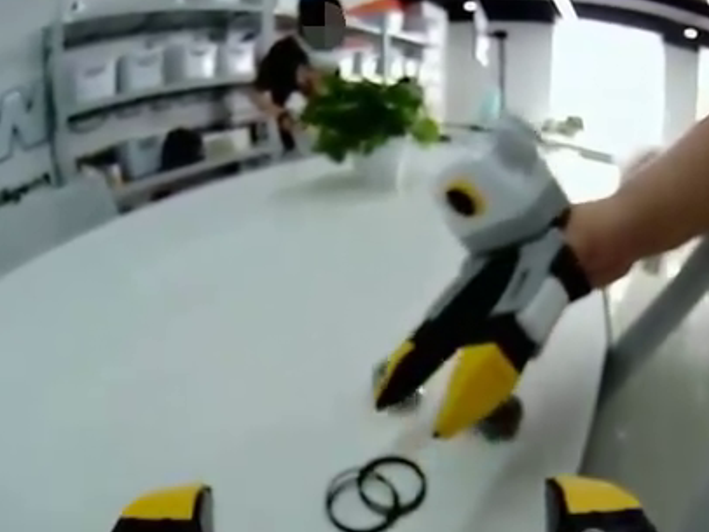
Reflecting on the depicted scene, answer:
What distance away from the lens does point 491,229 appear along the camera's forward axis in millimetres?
227

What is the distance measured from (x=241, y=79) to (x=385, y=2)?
2.582 m

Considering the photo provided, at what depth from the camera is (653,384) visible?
271 mm

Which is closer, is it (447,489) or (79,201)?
(447,489)

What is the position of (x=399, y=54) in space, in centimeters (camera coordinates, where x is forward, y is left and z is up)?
(374.7, -46.9, 243.8)

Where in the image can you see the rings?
[379,492]

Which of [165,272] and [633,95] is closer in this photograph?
[165,272]

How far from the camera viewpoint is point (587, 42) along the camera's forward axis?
11.975 feet

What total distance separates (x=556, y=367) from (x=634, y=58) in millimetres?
5465

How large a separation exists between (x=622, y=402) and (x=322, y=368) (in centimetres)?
30.2

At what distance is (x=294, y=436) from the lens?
250mm

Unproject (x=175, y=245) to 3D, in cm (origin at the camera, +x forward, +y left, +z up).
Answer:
(66.4, 34.7, 4.9)

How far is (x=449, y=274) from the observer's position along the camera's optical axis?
18.70 inches

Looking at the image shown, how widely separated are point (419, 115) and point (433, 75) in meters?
4.109

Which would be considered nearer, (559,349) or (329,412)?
(329,412)

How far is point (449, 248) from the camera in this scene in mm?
555

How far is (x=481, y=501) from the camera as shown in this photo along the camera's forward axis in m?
0.189

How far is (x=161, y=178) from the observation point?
199.4 centimetres
